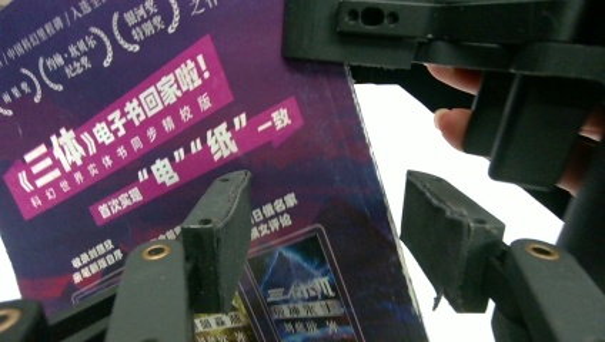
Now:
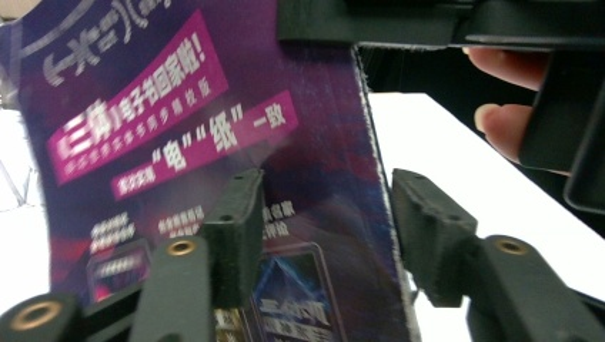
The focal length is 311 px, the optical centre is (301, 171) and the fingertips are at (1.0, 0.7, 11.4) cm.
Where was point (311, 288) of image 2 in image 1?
[317, 266]
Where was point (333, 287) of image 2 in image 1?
[336, 259]
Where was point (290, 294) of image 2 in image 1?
[296, 278]
